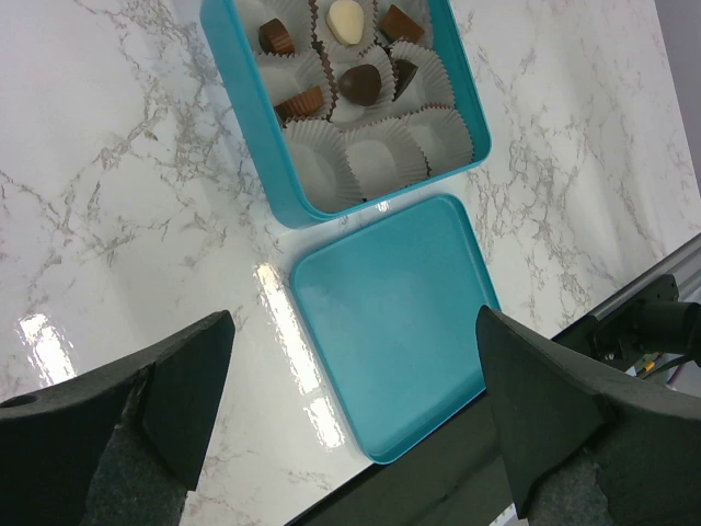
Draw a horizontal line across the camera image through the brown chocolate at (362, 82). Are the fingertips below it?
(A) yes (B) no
(A)
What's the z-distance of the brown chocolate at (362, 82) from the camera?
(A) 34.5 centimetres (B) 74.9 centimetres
(A)
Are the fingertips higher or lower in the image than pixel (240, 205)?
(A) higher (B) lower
(B)
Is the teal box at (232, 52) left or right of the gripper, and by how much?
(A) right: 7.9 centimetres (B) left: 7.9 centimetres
(B)
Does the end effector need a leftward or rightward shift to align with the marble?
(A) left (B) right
(A)
